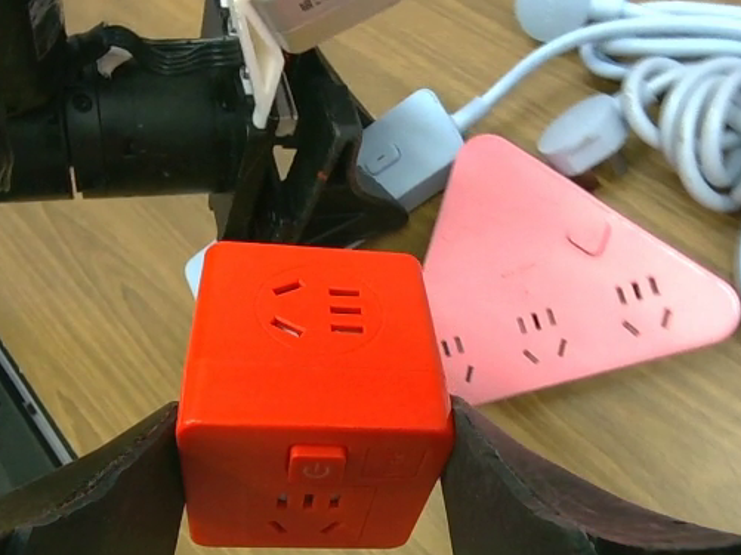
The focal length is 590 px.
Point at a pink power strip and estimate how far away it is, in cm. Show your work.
Location: (552, 293)
Edges: (549, 168), (602, 372)
Apparent span = sqrt((602 - 549)**2 + (372 - 168)**2) = 211 px
Actual span ~ 8.9 cm
Distance from the camera = focal length * actual span / apparent span = 590 * 8.9 / 211 = 24.9 cm
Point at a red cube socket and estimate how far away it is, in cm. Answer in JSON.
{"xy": [315, 419], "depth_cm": 11.9}
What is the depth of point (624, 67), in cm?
26.6
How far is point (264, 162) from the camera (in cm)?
20.9
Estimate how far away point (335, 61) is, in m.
0.359
